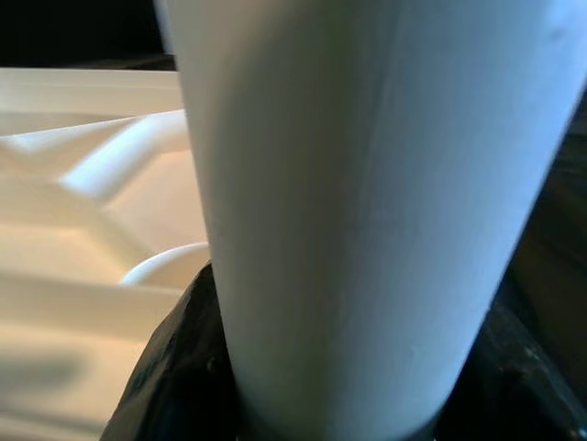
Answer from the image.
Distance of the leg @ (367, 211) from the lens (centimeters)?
4.5 cm
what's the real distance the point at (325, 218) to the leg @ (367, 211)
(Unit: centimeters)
0.5 cm
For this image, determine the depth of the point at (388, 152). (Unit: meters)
0.042 m
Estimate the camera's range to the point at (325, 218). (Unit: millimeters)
47 mm
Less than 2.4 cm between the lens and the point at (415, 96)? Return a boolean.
False
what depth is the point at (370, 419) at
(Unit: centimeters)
5.3 cm
